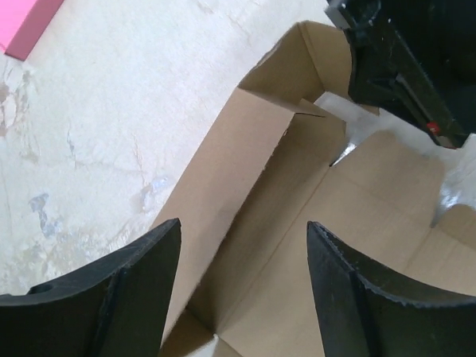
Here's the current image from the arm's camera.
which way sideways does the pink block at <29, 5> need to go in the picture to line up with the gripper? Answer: right
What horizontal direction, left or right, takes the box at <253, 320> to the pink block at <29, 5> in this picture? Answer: left
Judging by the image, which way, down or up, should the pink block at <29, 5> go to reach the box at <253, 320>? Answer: down
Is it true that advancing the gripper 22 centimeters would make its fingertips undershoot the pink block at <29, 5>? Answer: yes
